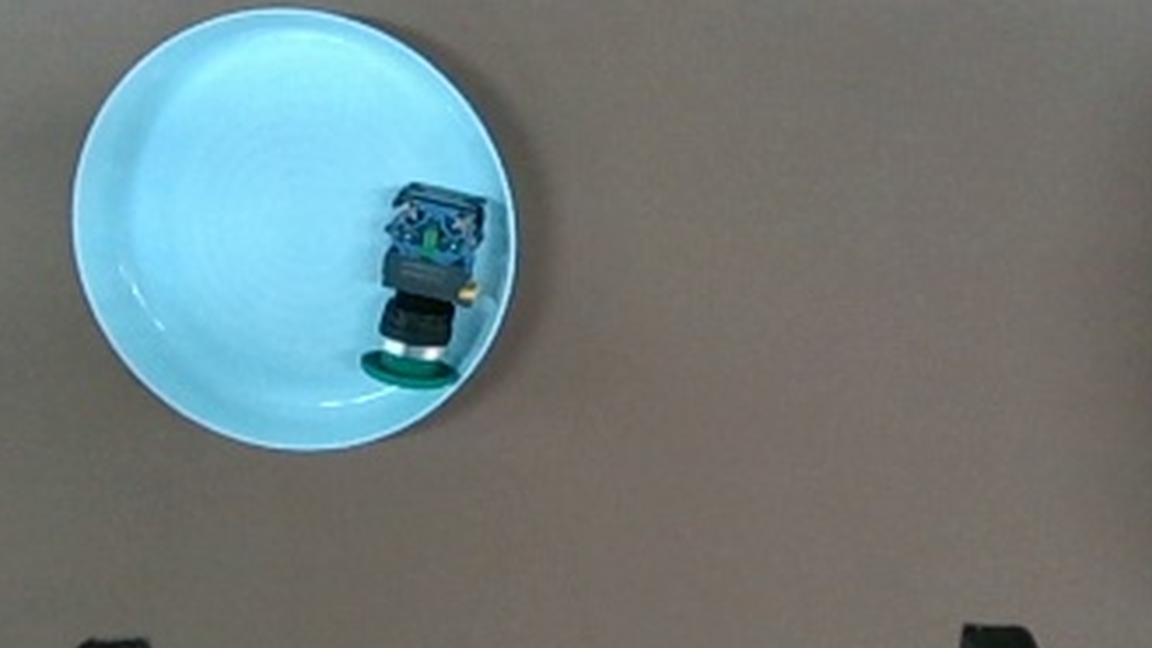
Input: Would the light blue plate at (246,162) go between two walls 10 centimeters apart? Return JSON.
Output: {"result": false}
